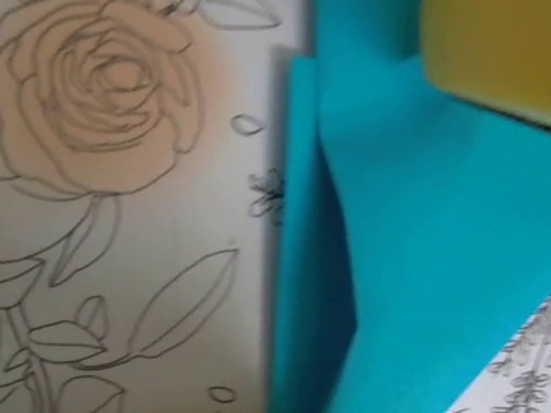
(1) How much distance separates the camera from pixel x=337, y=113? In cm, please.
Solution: 9.4 cm
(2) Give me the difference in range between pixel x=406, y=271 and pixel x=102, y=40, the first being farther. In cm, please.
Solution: 2.1 cm
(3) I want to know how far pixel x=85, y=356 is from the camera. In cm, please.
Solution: 8.0 cm
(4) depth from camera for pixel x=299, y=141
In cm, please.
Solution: 9.2 cm
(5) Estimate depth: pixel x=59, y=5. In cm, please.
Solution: 7.7 cm
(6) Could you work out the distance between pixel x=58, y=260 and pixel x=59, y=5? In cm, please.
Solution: 3.2 cm
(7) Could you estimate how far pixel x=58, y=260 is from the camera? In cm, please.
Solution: 7.8 cm
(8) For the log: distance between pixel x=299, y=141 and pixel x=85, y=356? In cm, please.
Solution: 4.4 cm
